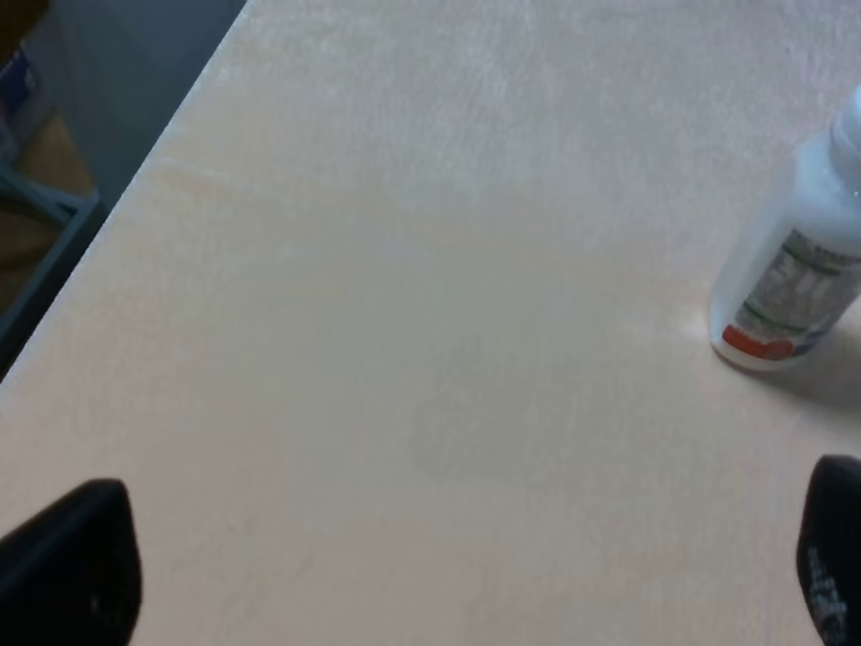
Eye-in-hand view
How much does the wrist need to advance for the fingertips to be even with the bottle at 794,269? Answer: Around 242 millimeters to go.
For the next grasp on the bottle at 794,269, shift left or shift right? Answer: Right!
